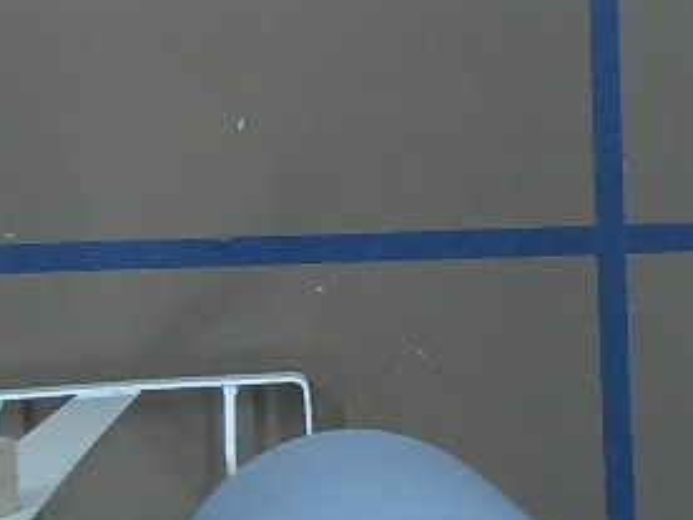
> How far off is the spot at pixel (659, 61) from whoever took this picture? Measure in cm.
That's 40.0 cm.
> Under 67 cm from the camera, the spot at pixel (644, 423)?
Yes.
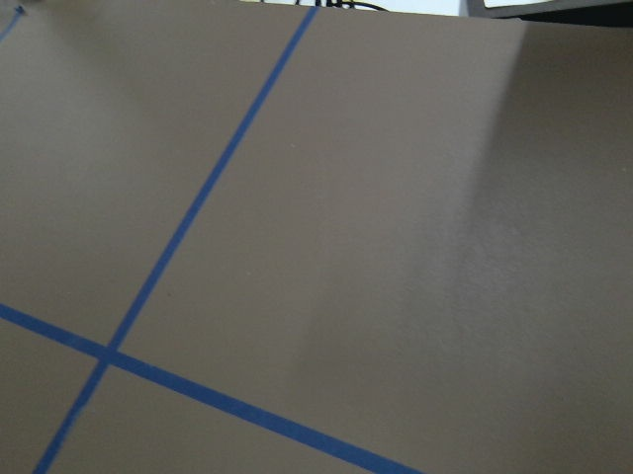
> How far off is the spot at pixel (569, 125) from whoever took this picture? Measure in cm.
That's 34.9 cm.
> Under 100 cm from the camera, the spot at pixel (173, 27)?
Yes.
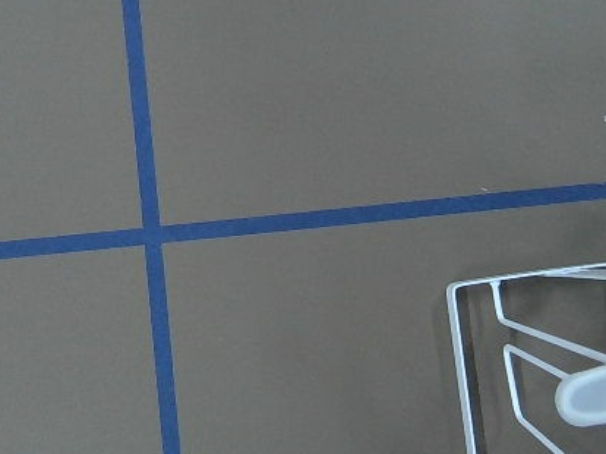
> How far off is the spot at pixel (66, 286) from whoever took this picture? Measure in cm.
That's 39.5 cm.
> Under 100 cm from the camera, the spot at pixel (25, 344)?
Yes.
